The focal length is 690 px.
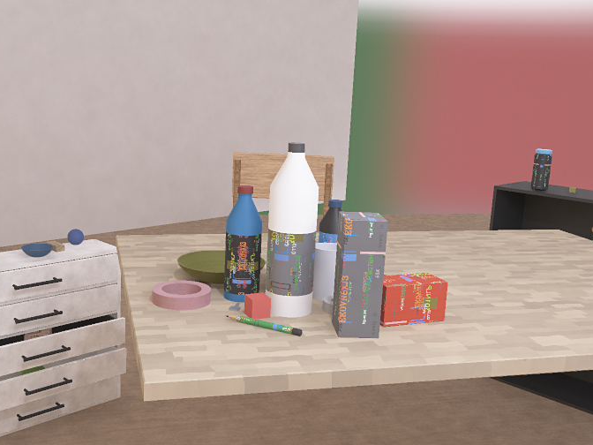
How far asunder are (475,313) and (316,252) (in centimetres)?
32.3

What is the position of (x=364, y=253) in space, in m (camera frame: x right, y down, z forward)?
(0.110, 0.052, 1.137)

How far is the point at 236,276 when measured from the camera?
1307 millimetres

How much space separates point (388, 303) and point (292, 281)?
173mm

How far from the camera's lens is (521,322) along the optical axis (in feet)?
4.251

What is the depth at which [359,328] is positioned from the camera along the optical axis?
116.3 centimetres

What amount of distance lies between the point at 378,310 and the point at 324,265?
209mm

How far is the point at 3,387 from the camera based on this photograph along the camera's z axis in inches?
80.71

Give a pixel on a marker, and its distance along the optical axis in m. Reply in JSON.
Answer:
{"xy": [266, 325], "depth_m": 1.177}

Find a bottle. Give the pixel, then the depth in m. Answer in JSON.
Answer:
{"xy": [243, 247], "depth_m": 1.295}

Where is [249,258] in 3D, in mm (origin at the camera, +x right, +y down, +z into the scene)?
(-90, 68, 1302)

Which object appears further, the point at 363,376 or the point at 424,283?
the point at 424,283

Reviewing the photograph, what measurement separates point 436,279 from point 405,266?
382 mm

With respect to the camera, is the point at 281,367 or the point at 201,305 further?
the point at 201,305

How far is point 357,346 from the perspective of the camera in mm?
1128

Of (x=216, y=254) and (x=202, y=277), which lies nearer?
(x=202, y=277)

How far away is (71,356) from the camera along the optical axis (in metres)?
2.215

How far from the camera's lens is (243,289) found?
131.1 cm

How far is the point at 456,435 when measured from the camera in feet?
7.721
